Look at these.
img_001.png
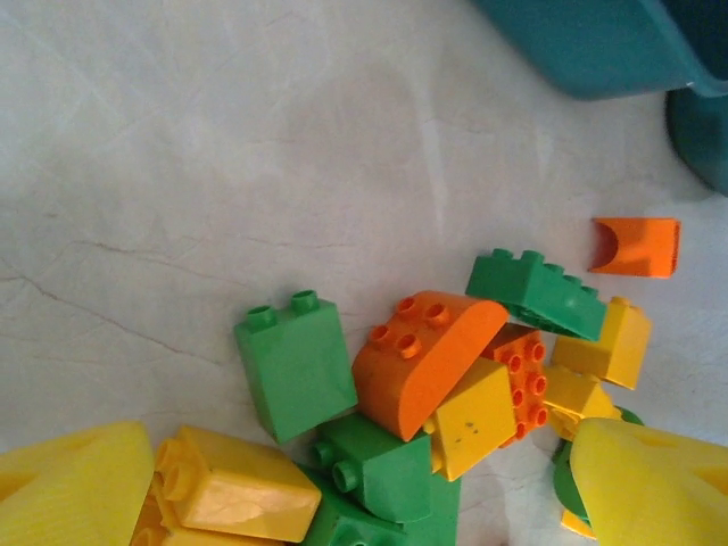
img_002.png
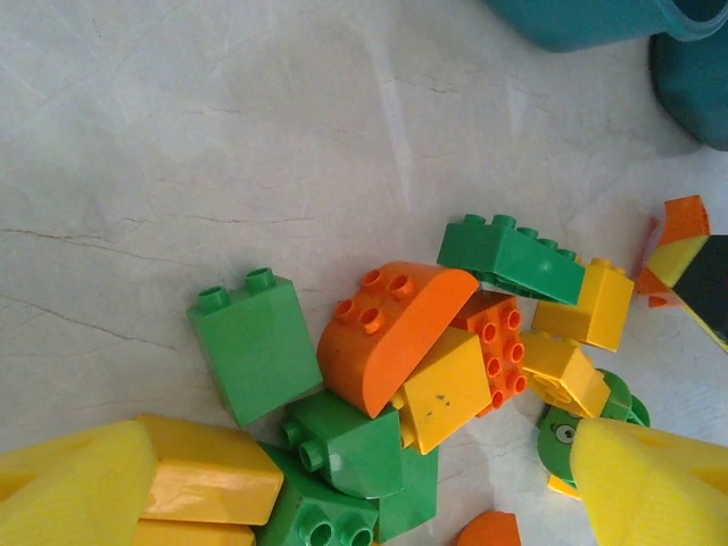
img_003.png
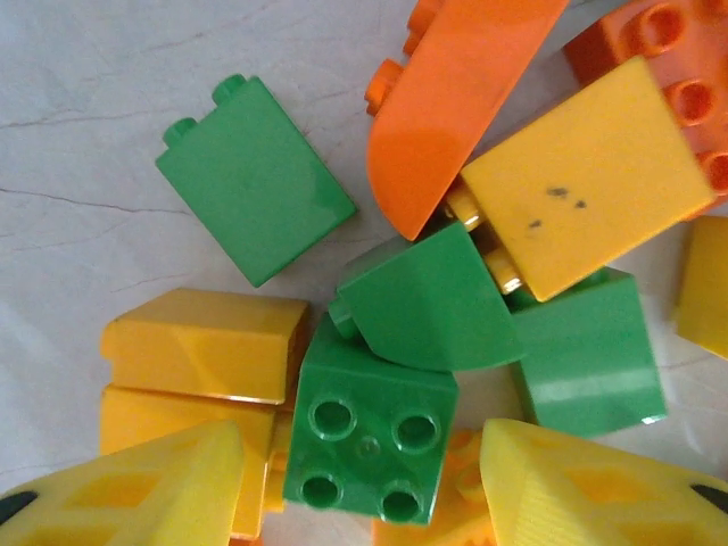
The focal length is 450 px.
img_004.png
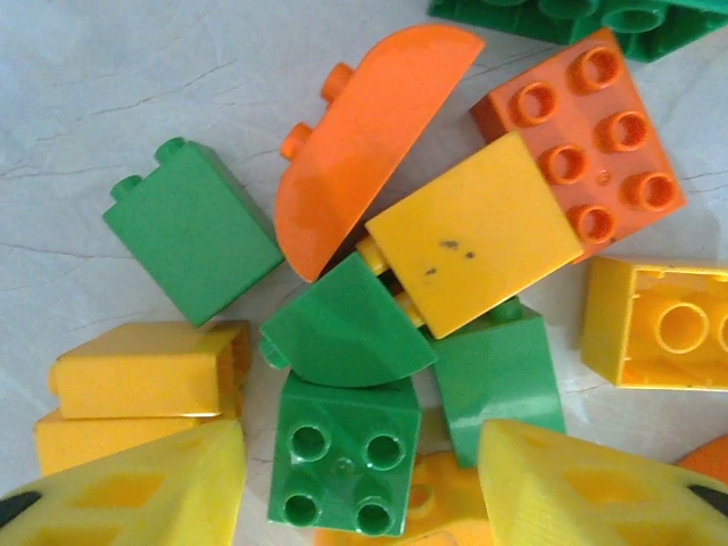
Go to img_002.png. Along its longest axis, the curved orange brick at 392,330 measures 6 cm.
